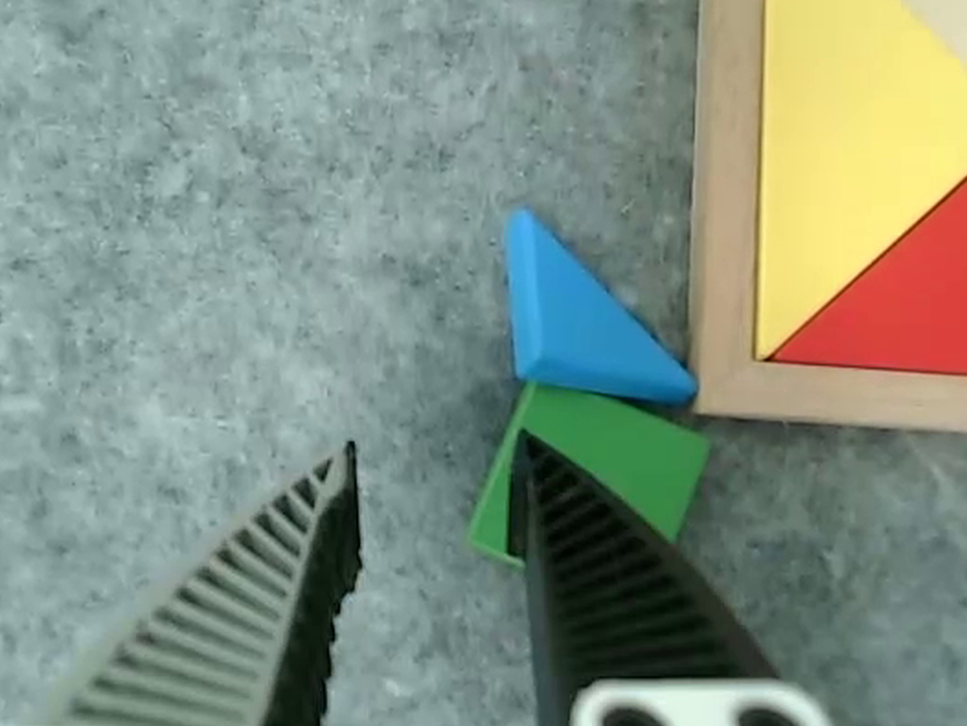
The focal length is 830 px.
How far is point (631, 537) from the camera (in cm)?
10.7
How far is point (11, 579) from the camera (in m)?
0.160
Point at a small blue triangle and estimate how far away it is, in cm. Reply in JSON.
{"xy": [576, 339], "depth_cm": 15.0}
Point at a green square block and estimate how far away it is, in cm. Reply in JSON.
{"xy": [640, 454], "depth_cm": 15.0}
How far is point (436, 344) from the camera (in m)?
0.164
